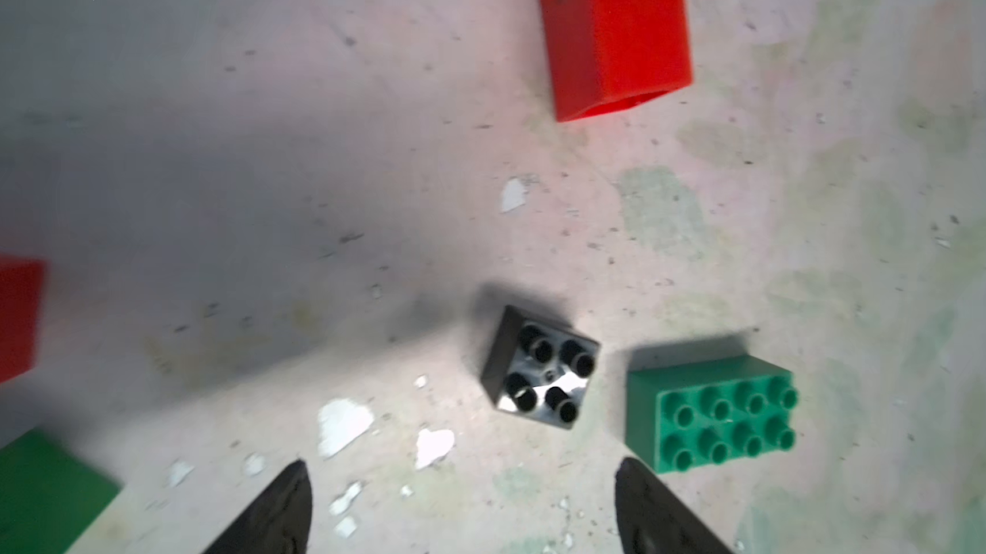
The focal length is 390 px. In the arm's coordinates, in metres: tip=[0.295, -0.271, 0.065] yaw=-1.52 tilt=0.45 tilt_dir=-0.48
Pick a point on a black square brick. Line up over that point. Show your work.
Black square brick: pixel (540, 368)
Going straight down, the gripper lands at: (431, 379)
Gap right in the image: about 0.033 m
Gap up in the image: about 0.008 m
Image right, in the arm's axes = (cos(yaw), sin(yaw)) = (cos(-1.52), sin(-1.52)) = (0.051, -0.999)
Image up, in the arm's axes = (-sin(yaw), cos(yaw)) = (0.999, 0.051)
Move = gap right * image right + gap up * image up = 0.033 * (0.051, -0.999) + 0.008 * (0.999, 0.051) = (0.010, -0.033) m
Target = tip + move = (0.295, -0.271) + (0.010, -0.033) = (0.305, -0.304) m
Distance to move = sqrt(0.010^2 + (-0.033)^2) = 0.034 m
Already lined up (within 0.02 m)? 0.034 >= 0.02, so no
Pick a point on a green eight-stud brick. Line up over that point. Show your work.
Green eight-stud brick: pixel (711, 415)
Going straight down, the gripper lands at: (431, 379)
Gap right in the image: about 0.102 m
Gap up in the image: about -0.014 m
Image right, in the arm's axes = (cos(yaw), sin(yaw)) = (cos(-1.52), sin(-1.52)) = (0.051, -0.999)
Image up, in the arm's axes = (-sin(yaw), cos(yaw)) = (0.999, 0.051)
Move = gap right * image right + gap up * image up = 0.102 * (0.051, -0.999) + (-0.014) * (0.999, 0.051) = (-0.009, -0.103) m
Target = tip + move = (0.295, -0.271) + (-0.009, -0.103) = (0.286, -0.374) m
Distance to move = sqrt((-0.009)^2 + (-0.103)^2) = 0.103 m
Already lined up (within 0.02 m)? 0.103 >= 0.02, so no
